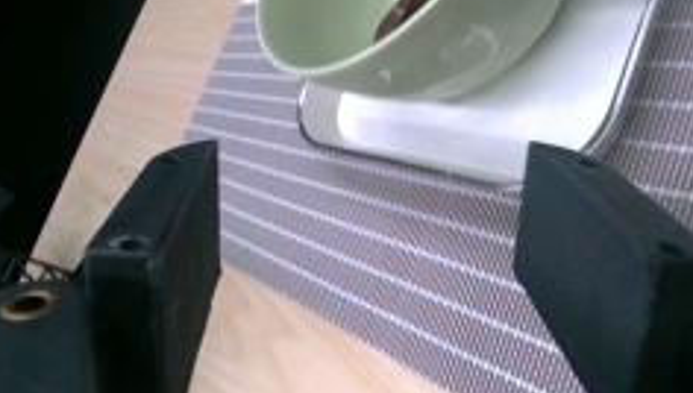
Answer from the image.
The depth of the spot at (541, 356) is 7.5 inches.
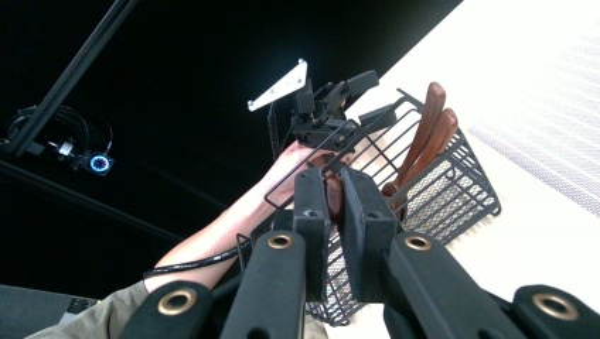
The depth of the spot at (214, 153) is 50.5 inches.
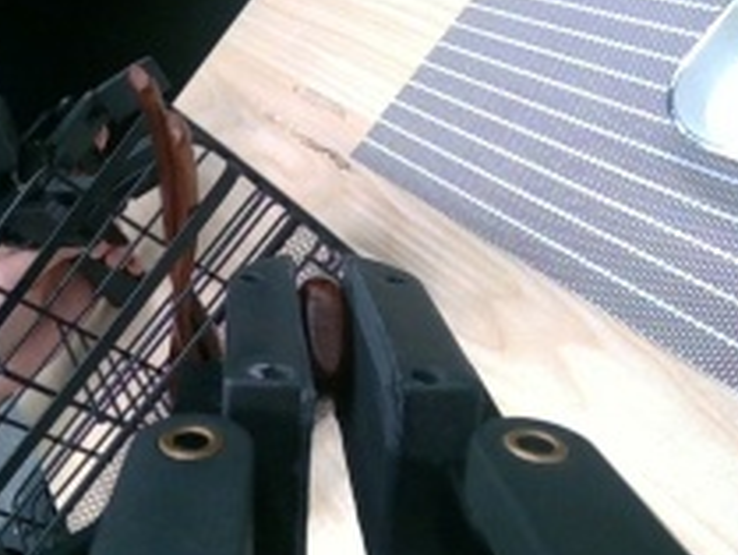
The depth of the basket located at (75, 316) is 17.3 inches.
